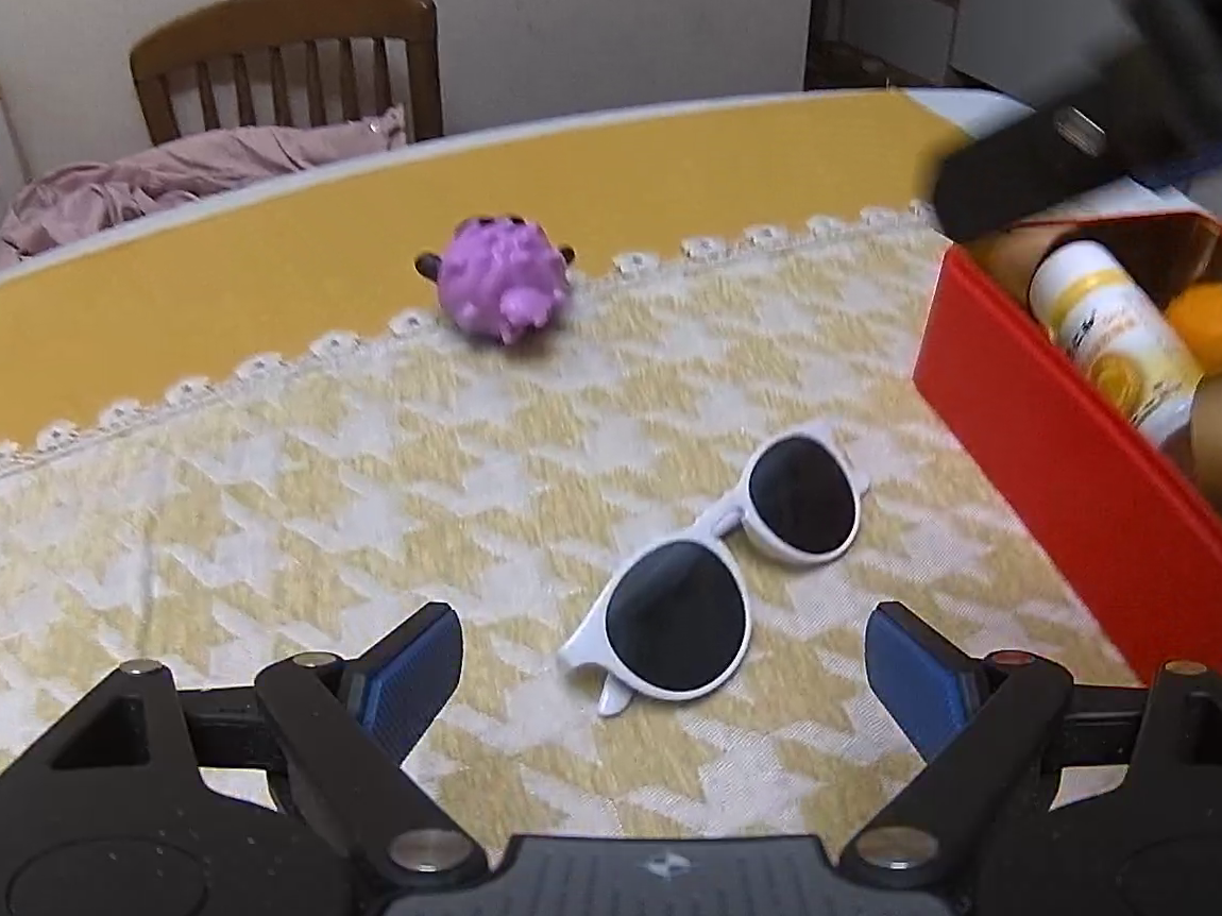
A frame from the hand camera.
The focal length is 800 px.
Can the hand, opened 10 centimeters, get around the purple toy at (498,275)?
yes
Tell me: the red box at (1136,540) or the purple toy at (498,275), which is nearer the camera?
the red box
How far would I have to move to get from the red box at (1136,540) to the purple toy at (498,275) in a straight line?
24.1 centimeters
